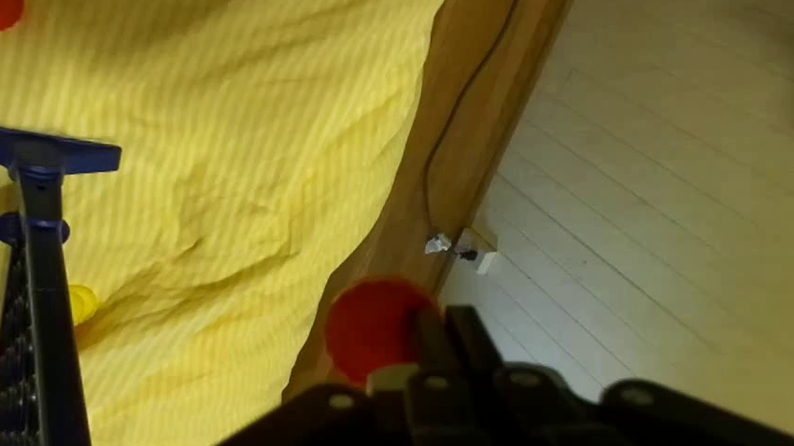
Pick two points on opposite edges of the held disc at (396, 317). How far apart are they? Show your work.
Real span ≈ 3.0 cm
Opposite edges: (326, 348), (434, 301)
Apparent span = √((434 − 326)² + (348 − 301)²) = 118 px
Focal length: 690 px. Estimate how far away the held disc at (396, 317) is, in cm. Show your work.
Distance from the camera = focal length × real span / apparent span = 690 × 3.0 / 118 = 17.5 cm
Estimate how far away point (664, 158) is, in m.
1.41
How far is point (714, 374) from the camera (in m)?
1.36
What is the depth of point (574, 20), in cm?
156.3
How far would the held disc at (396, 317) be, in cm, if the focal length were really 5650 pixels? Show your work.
Distance from the camera = focal length × real span / apparent span = 5650 × 3.0 / 118 = 143.6 cm
